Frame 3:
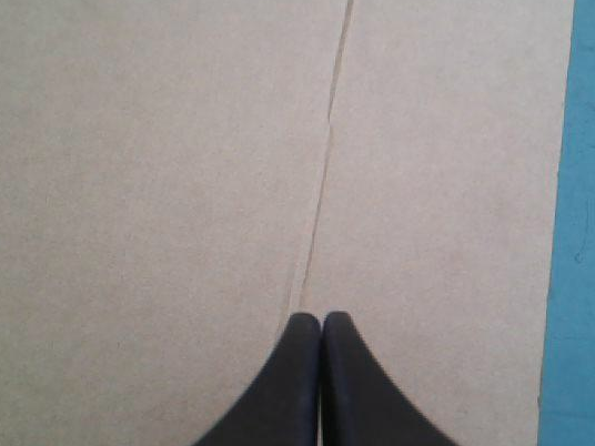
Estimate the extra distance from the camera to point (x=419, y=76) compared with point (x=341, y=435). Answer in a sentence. Taking point (x=341, y=435) as the reference, point (x=419, y=76) is farther away by 6.8 inches.
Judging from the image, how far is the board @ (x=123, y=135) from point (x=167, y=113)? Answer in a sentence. Going straight from the board @ (x=123, y=135) to point (x=167, y=113) covers 0.9 inches.
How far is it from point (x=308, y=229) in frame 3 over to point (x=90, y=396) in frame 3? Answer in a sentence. The vector from point (x=308, y=229) in frame 3 to point (x=90, y=396) in frame 3 has a length of 4.3 inches.
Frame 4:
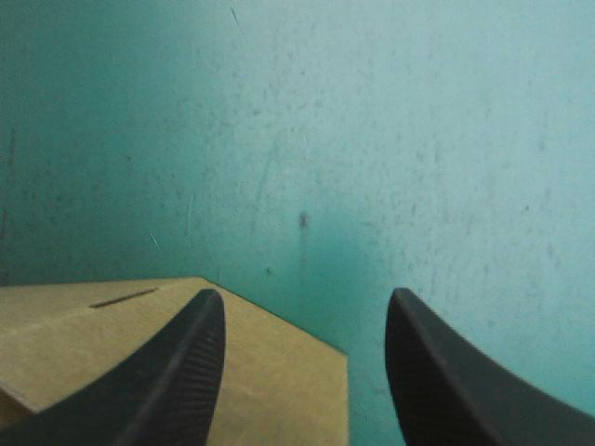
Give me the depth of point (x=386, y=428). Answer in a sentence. Looking through the camera, point (x=386, y=428) is about 10.7 inches away.
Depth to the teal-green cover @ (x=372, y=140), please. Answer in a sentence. Measured from the camera, the teal-green cover @ (x=372, y=140) is 11.2 inches away.
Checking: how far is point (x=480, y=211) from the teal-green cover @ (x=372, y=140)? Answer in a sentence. A string stretched from point (x=480, y=211) to the teal-green cover @ (x=372, y=140) would measure 3.1 inches.
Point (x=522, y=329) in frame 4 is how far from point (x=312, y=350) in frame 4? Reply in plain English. Straight-line distance, point (x=312, y=350) in frame 4 to point (x=522, y=329) in frame 4: 4.9 inches.
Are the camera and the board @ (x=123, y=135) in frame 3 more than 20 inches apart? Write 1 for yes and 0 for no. 0
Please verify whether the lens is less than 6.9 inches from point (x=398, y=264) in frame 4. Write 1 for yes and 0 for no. 0
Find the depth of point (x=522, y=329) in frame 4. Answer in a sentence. Seen from the camera, point (x=522, y=329) in frame 4 lies at a depth of 10.6 inches.
